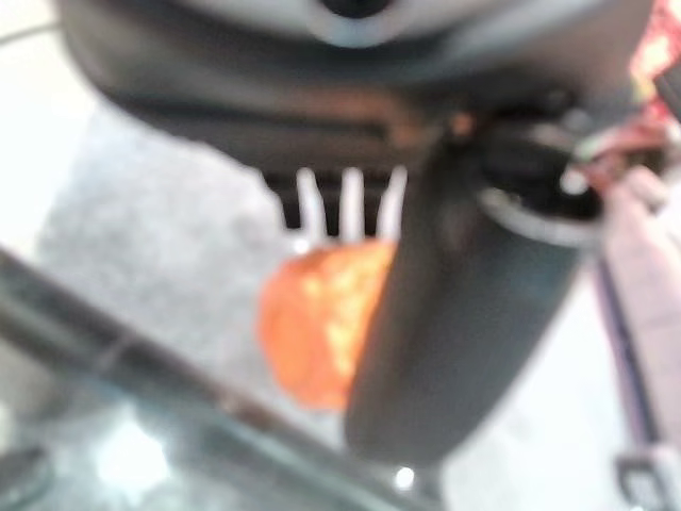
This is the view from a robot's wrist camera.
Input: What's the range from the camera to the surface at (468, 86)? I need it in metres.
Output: 0.044 m, roughly.
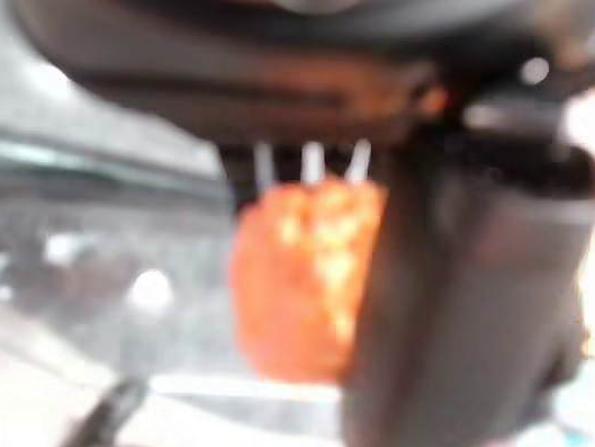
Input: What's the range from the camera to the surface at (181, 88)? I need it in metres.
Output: 0.062 m, roughly.
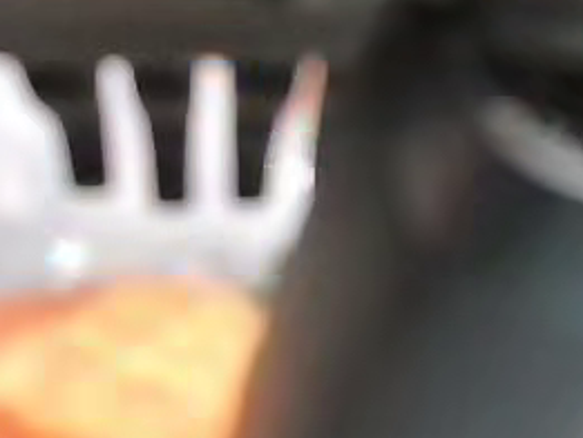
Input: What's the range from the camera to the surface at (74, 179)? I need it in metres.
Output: 0.146 m, roughly.
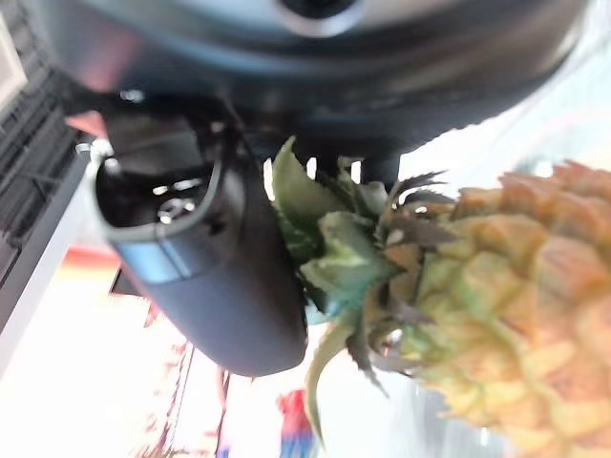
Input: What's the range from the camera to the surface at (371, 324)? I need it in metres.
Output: 0.090 m, roughly.
